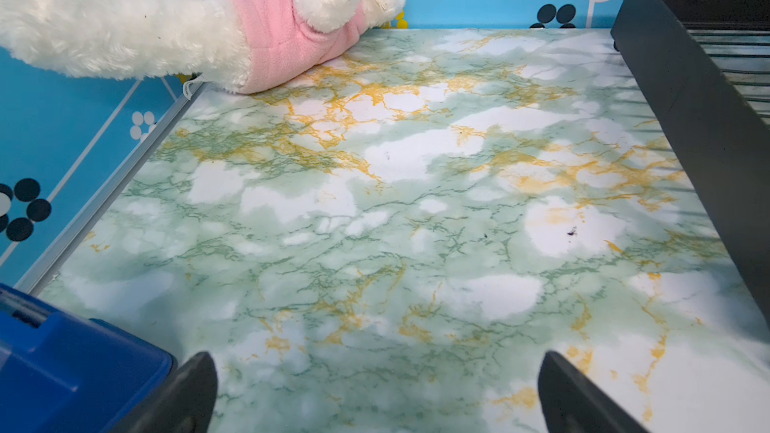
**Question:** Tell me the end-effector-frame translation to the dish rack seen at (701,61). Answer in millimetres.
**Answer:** Go 192 millimetres right, 60 millimetres up and 138 millimetres forward.

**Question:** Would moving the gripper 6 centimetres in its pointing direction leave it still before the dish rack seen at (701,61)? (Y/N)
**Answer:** Y

